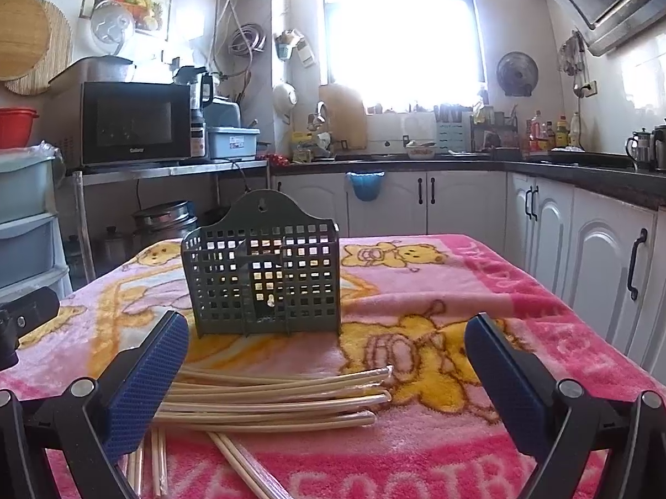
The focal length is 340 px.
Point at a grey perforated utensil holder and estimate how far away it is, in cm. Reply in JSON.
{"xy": [268, 279], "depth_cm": 36.8}
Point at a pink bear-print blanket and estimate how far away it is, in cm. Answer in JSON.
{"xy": [442, 494], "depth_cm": 14.7}
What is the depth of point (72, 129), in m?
0.778
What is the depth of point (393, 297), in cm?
43.2
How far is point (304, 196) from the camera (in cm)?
182.2
